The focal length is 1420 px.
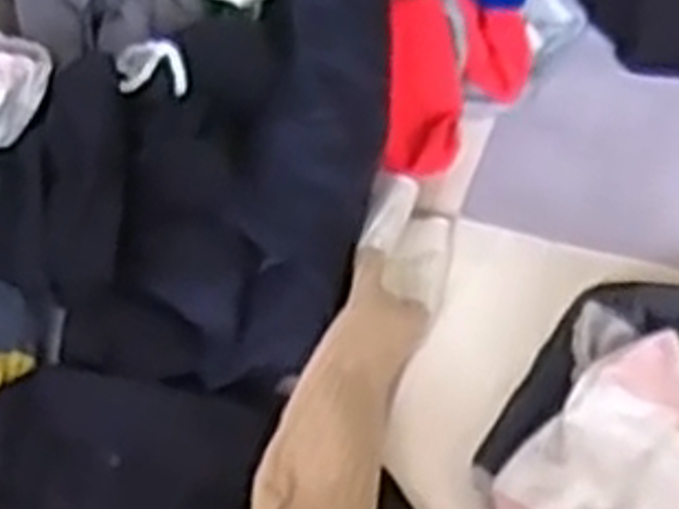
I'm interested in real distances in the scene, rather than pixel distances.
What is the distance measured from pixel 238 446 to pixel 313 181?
0.113 metres

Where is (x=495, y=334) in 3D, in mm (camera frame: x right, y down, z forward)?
(68, 35, 625)

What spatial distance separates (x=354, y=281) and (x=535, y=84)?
0.621ft

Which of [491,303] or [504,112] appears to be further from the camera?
[504,112]

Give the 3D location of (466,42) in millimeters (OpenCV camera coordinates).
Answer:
(62, -104, 699)

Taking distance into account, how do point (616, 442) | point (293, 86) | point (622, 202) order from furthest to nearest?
point (622, 202)
point (293, 86)
point (616, 442)

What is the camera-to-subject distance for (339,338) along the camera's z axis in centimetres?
57.0

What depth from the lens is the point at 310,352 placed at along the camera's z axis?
56.9cm

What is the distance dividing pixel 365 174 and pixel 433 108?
10.2 centimetres

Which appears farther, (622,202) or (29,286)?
(622,202)

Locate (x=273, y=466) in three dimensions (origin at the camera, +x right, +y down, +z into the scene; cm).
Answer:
(-2.6, 8.3, 55.4)

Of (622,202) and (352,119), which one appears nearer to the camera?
(352,119)

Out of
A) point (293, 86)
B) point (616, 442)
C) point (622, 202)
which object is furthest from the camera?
point (622, 202)

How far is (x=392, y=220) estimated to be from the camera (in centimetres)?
62.1

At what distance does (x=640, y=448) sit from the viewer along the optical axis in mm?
550

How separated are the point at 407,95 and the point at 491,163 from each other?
0.052 meters

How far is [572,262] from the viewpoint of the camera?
0.654m

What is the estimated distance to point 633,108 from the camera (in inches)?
28.14

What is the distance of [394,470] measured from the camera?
58.3cm

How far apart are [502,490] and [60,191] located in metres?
0.215

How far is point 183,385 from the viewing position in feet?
1.918

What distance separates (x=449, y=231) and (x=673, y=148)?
0.126 metres

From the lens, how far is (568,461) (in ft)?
1.793
